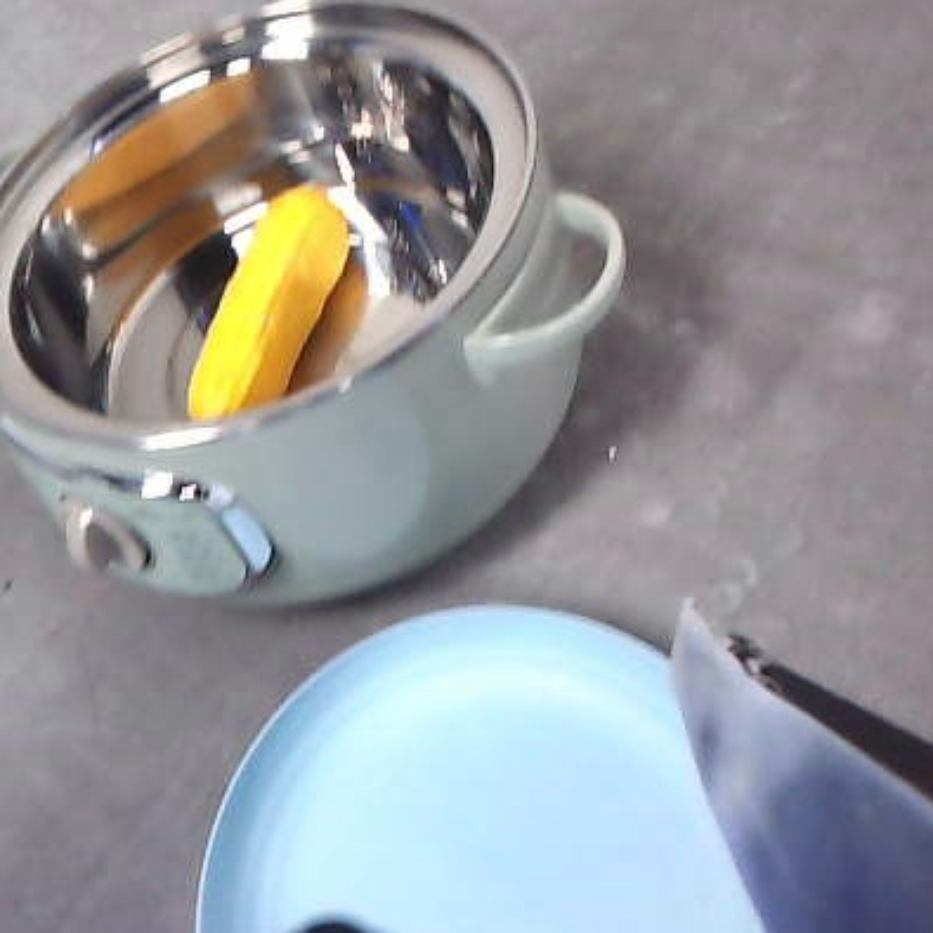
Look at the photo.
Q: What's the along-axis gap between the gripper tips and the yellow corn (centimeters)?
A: 32.2 cm
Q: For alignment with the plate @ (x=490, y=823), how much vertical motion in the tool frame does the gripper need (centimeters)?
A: down by 18.8 cm
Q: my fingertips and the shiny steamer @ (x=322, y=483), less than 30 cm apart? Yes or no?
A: yes
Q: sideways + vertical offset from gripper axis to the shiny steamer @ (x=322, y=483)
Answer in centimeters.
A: right by 0.3 cm; down by 7.3 cm
